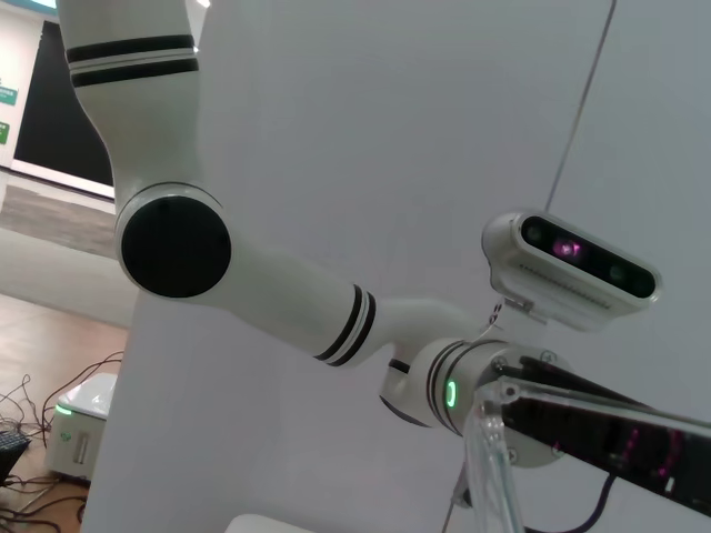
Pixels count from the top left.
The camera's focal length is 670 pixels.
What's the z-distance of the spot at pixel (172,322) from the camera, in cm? 70.3 centimetres
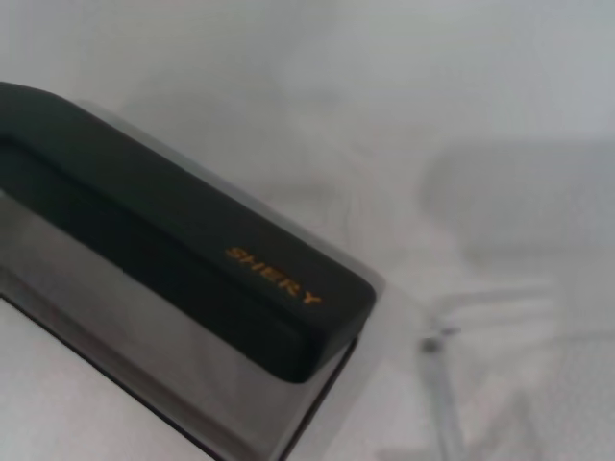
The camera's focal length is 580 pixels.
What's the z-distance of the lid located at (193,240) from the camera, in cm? 17.2 centimetres
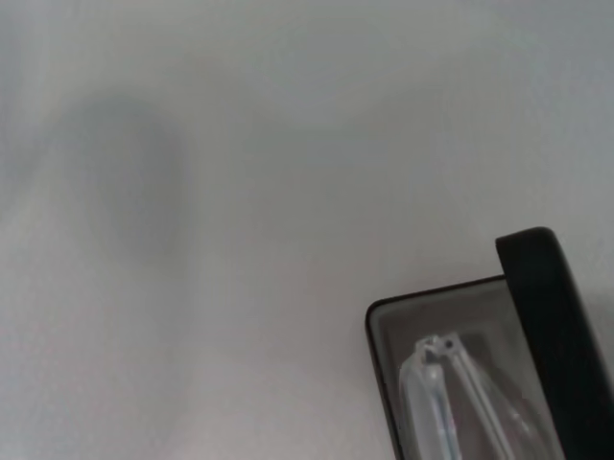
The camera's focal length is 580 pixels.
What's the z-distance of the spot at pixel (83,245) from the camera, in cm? 27.0 centimetres
